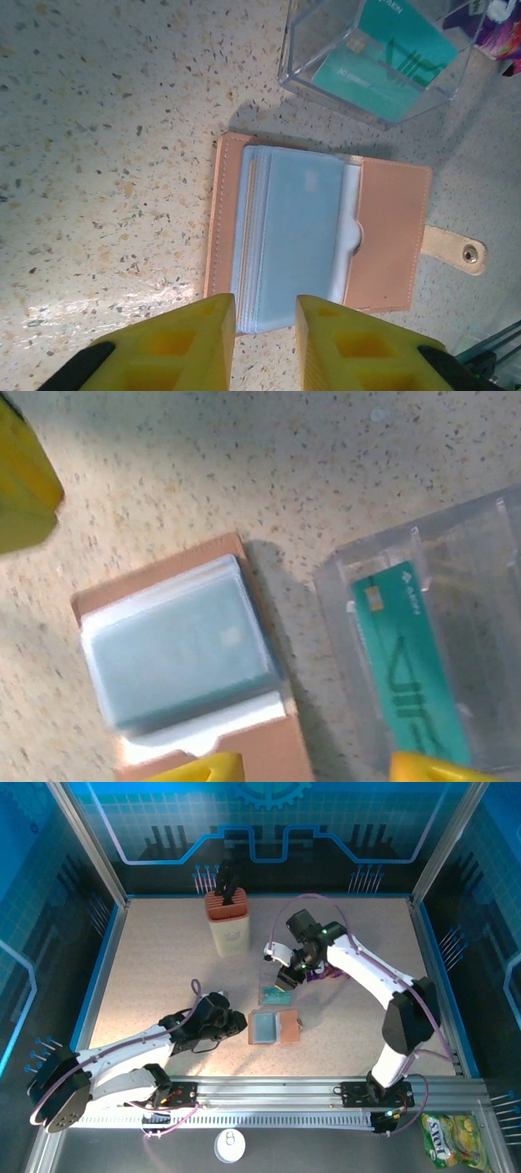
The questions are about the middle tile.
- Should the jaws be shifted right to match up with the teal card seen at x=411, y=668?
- Yes
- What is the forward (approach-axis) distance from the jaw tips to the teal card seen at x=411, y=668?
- Approx. 9.9 cm
